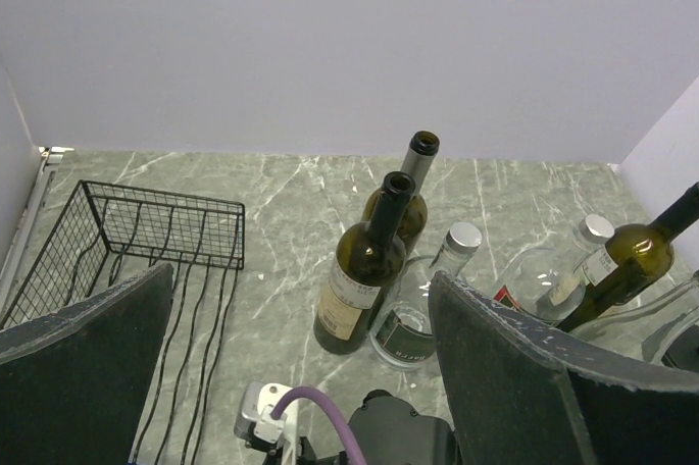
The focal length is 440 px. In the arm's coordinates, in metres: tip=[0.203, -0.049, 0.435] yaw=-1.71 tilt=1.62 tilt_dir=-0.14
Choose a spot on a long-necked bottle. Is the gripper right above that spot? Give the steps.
Long-necked bottle: at (422, 149)
Where the gripper would land: below the picture
Error right in the picture ≈ 0.133 m
Error up in the picture ≈ 0.261 m
Picture right, in the arm's axes = (cos(yaw), sin(yaw)) = (cos(-1.71), sin(-1.71)) = (-0.139, -0.990)
Picture up, in the arm's axes = (-sin(yaw), cos(yaw)) = (0.990, -0.139)
Move = error right × picture right + error up × picture up = 0.133 × (-0.139, -0.990) + 0.261 × (0.990, -0.139) = (0.240, -0.168) m
New position = tip + move = (0.203, -0.049) + (0.240, -0.168) = (0.443, -0.217) m
Distance to move = √(0.240² + (-0.168)²) = 0.293 m
Lined up (within 0.02 m)? 0.293 ≥ 0.02, so no
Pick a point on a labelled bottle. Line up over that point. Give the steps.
Labelled bottle: at (401, 334)
Where the gripper would land: below the picture
Error right in the picture ≈ 0.163 m
Error up in the picture ≈ 0.165 m
Picture right, in the arm's axes = (cos(yaw), sin(yaw)) = (cos(-1.71), sin(-1.71)) = (-0.139, -0.990)
Picture up, in the arm's axes = (-sin(yaw), cos(yaw)) = (0.990, -0.139)
Move = error right × picture right + error up × picture up = 0.163 × (-0.139, -0.990) + 0.165 × (0.990, -0.139) = (0.141, -0.184) m
New position = tip + move = (0.203, -0.049) + (0.141, -0.184) = (0.344, -0.233) m
Distance to move = √(0.141² + (-0.184)²) = 0.232 m
Already lined up (within 0.02 m)? 0.232 ≥ 0.02, so no
